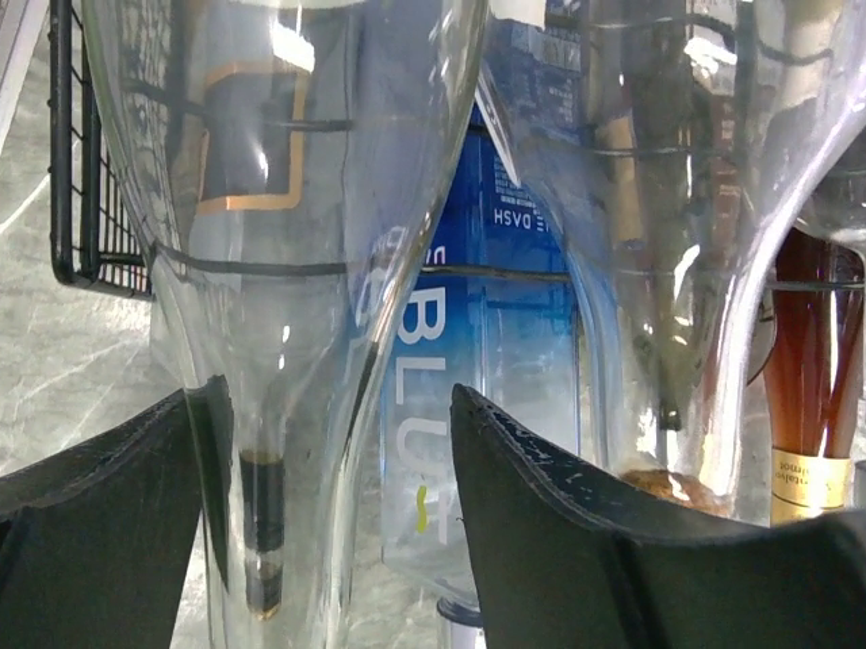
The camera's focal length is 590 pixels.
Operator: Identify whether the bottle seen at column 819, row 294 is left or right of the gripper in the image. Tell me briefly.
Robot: Right for the bottle seen at column 819, row 294.
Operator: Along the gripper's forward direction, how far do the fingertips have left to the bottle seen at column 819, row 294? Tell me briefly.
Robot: Something like 10.3 cm.
